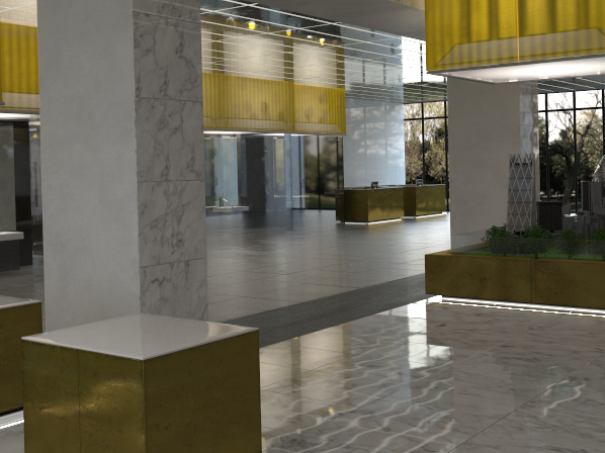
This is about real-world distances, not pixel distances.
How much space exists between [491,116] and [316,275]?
5.64 m

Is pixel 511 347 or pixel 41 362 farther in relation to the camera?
pixel 511 347

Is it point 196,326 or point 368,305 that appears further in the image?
point 368,305

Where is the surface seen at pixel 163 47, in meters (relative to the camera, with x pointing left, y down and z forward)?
(1.63, -2.17, 10.38)

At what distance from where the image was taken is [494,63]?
16052 millimetres

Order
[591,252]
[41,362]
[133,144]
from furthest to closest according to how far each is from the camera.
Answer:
[591,252], [133,144], [41,362]

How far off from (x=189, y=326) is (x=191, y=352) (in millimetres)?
823

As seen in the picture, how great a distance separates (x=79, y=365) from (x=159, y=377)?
66 cm

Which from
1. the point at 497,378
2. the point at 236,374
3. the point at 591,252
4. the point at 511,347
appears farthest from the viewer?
the point at 591,252

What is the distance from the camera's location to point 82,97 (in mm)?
10326

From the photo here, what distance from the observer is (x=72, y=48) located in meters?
10.4

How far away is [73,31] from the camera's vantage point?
33.9 feet

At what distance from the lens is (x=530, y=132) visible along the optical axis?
2259 cm

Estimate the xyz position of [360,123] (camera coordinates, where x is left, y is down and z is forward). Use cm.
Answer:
(-279, -521, 4600)

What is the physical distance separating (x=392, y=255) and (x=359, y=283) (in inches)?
251

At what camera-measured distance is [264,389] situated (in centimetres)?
1007

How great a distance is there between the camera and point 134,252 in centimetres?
1008

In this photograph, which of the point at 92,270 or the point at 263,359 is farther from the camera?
the point at 263,359

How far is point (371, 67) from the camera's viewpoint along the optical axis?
31268mm

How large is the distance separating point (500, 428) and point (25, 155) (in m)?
16.5

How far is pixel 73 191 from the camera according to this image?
34.4ft

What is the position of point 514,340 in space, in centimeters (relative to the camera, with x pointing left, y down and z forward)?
(-281, 157, 1349)

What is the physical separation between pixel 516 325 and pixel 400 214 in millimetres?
28201
